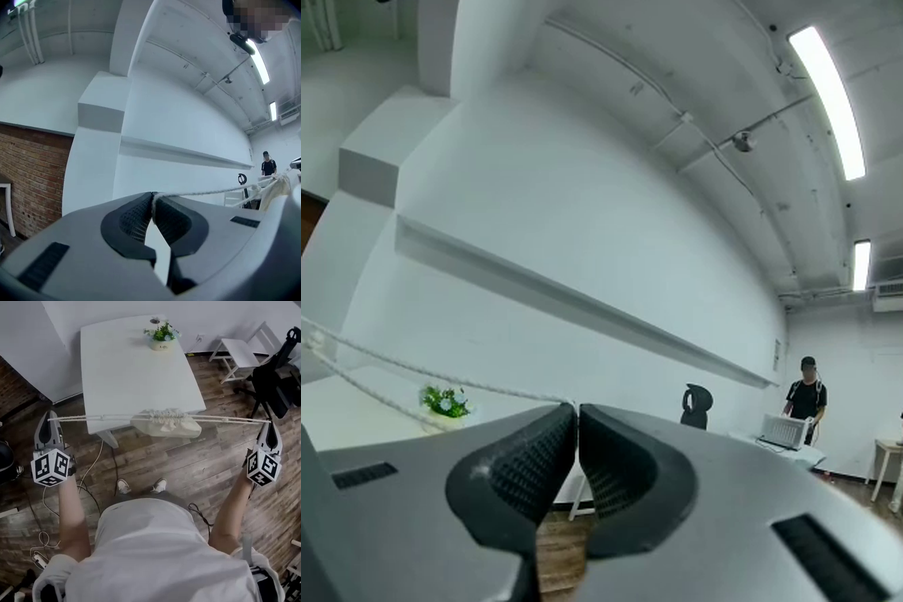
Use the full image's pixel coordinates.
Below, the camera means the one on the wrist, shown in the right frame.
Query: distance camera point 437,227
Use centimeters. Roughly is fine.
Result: Maybe 78 cm.
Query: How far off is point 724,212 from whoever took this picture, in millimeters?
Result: Around 2184 mm.
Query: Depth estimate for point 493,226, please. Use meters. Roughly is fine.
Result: That's 0.93 m.
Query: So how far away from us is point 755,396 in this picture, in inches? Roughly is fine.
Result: Estimated at 111 in.
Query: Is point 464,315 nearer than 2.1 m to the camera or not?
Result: yes
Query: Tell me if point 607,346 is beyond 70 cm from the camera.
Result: yes
